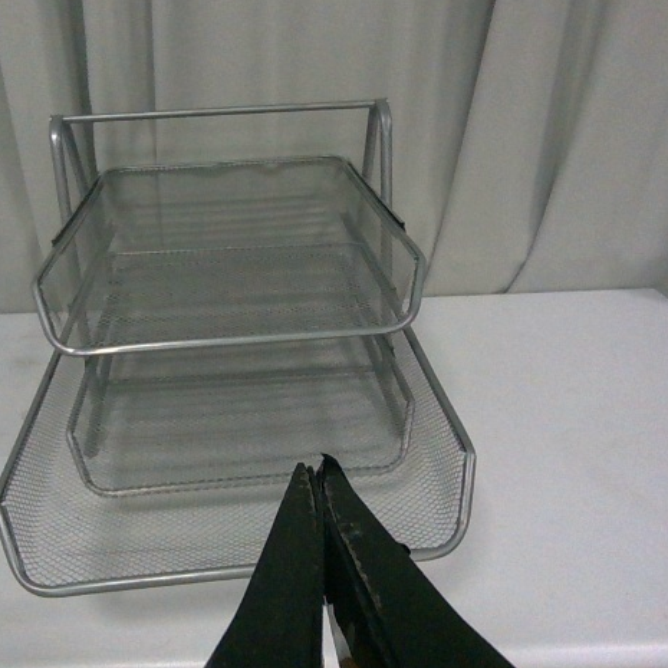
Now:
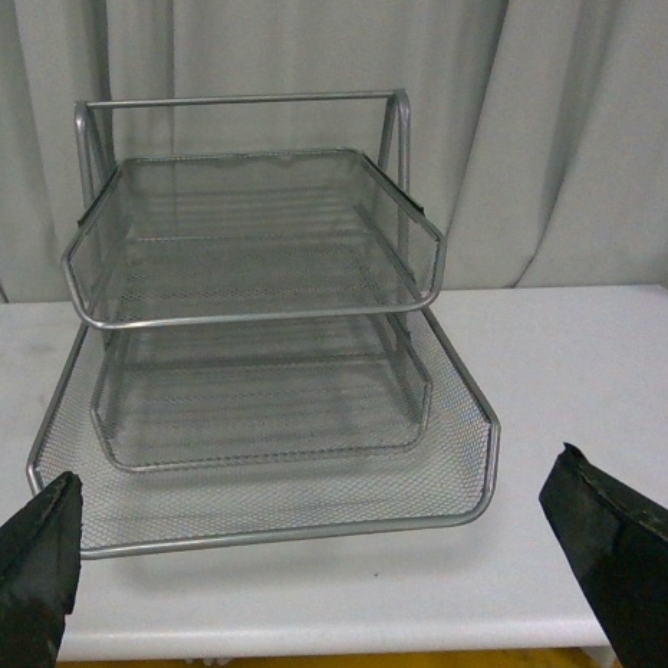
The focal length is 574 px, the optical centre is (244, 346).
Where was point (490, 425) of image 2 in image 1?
[465, 455]
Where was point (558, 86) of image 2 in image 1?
[546, 91]
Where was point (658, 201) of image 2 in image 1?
[651, 205]
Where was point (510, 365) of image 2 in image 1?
[500, 375]
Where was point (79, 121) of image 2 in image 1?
[55, 136]
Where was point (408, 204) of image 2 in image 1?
[390, 219]
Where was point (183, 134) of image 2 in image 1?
[166, 143]
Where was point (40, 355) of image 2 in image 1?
[25, 369]
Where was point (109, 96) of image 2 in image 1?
[88, 106]
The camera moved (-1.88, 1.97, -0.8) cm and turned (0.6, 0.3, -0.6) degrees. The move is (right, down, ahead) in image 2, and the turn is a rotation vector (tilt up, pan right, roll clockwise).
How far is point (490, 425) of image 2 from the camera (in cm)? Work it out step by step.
In image 1: (465, 455)
Lens distortion: small
Corrected for the turn = (465, 455) rotated by (-0.6, -0.3, 0.6) degrees = (461, 463)
Parallax in y = 463 - 425 = 38 px
Pixels from centre = 463 - 346 = 117 px
Depth = (focal length * move down - pixels from centre * move ahead) / parallax = (574 * 1.97 - 117 * (-0.8)) / 38 = (1130.78 - (-93.6)) / 38 = 1224.38 / 38 = 32.2 cm
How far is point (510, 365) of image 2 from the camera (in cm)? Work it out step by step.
In image 1: (500, 375)
Lens distortion: small
Corrected for the turn = (500, 375) rotated by (-0.6, -0.3, 0.6) degrees = (496, 384)
Parallax in y = 384 - 365 = 19 px
Pixels from centre = 384 - 346 = 38 px
Depth = (focal length * move down - pixels from centre * move ahead) / parallax = (574 * 1.97 - 38 * (-0.8)) / 19 = (1130.78 - (-30.4)) / 19 = 1161.18 / 19 = 61.1 cm
